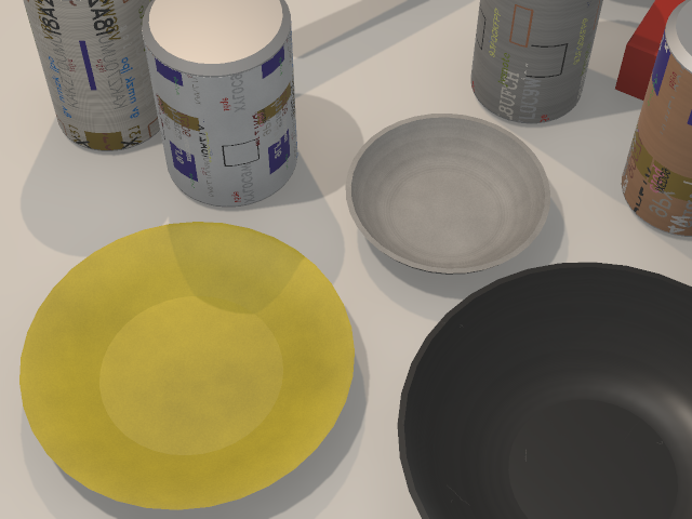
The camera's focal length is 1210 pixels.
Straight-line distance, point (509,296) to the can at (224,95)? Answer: Around 17.0cm.
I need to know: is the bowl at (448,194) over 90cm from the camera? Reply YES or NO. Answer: NO
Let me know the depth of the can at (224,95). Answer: Somewhere near 59.1cm.
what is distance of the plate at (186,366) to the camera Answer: Maybe 60.5cm.
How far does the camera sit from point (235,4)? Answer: Depth: 60.3cm.
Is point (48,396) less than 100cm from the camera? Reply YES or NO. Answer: YES
